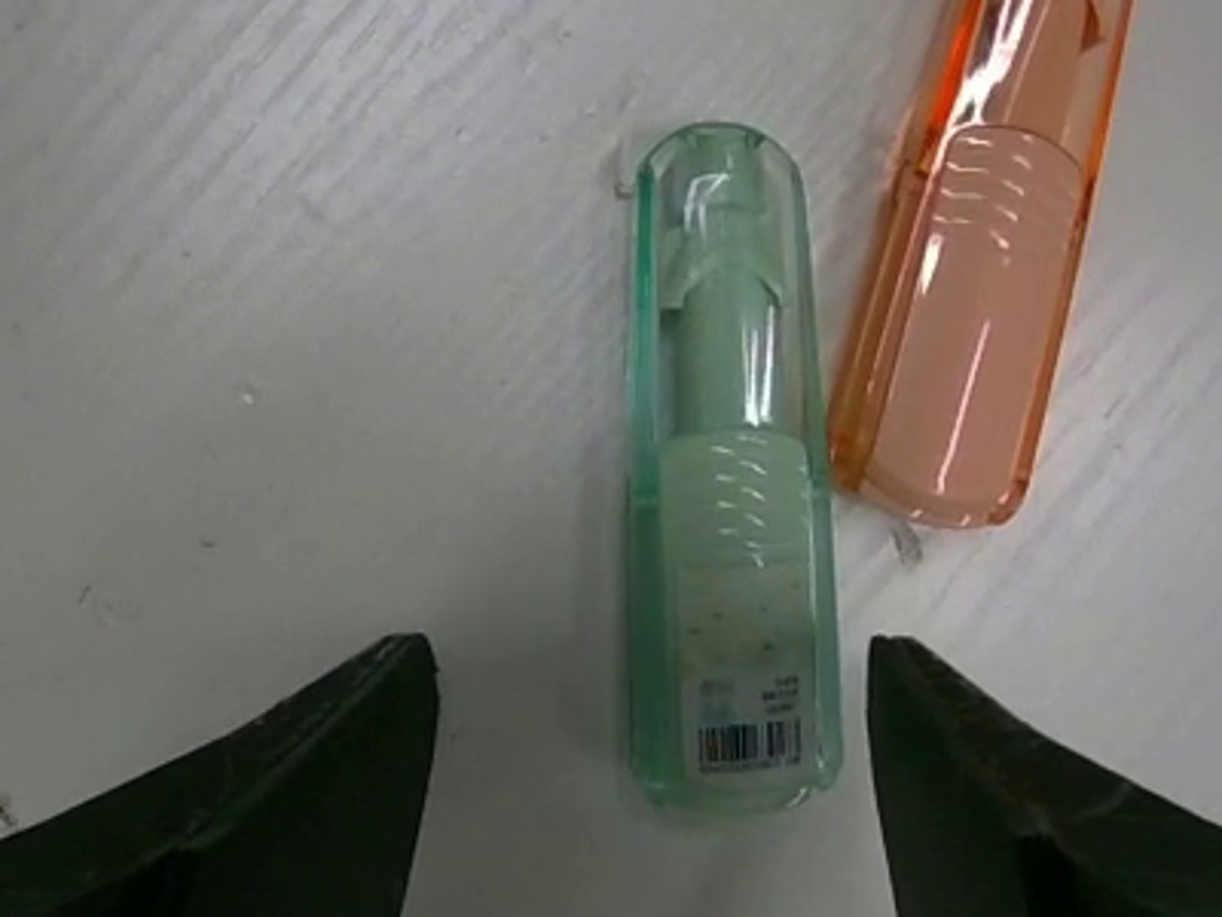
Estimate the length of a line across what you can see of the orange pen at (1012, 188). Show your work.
Physical size ≈ 2.5 cm
Edges: (900, 162), (1090, 207)
Size in pixels = √((1090 - 900)² + (207 - 162)²) = 195 px
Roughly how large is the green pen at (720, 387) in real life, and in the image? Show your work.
Physical size ≈ 8.5 cm
Edges: (708, 125), (740, 812)
Size in pixels = √((740 - 708)² + (812 - 125)²) = 688 px
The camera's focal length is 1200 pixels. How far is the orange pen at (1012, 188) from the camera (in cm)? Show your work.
Distance = focal length × physical size / size in pixels = 1200 × 2.5 / 195 = 15.4 cm
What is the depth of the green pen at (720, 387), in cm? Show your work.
Distance = focal length × physical size / size in pixels = 1200 × 8.5 / 688 = 14.8 cm
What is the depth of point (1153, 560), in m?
0.171
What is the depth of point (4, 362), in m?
0.139
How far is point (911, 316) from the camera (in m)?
0.148
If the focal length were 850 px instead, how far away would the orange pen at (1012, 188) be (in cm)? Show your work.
Distance = focal length × physical size / size in pixels = 850 × 2.5 / 195 = 10.9 cm
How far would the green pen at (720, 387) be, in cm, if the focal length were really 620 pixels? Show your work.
Distance = focal length × physical size / size in pixels = 620 × 8.5 / 688 = 7.7 cm
